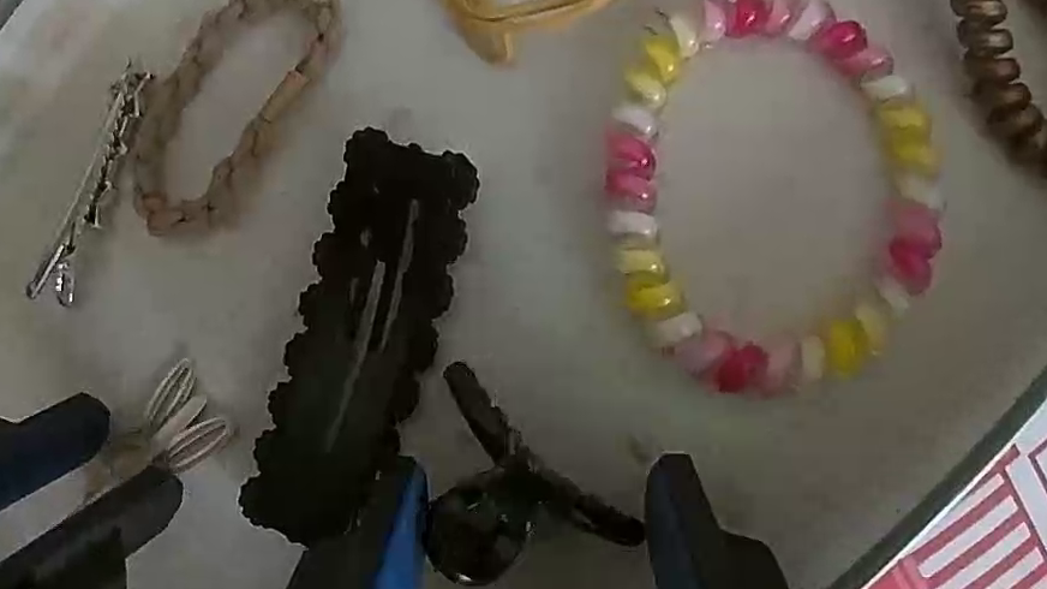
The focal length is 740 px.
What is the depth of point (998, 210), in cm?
11.8
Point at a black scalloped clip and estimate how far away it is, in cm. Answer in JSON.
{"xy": [375, 301], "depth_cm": 13.6}
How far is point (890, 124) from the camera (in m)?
0.122
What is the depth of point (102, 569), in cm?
11.9
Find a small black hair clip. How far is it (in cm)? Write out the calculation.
Location: (482, 523)
Edges: (439, 573), (539, 461)
Size in pixels = √((539 - 439)² + (573 - 461)²) = 150 px
Actual size ≈ 2.6 cm
Distance = focal length × actual size / size in pixels = 740 × 2.6 / 150 = 12.8 cm
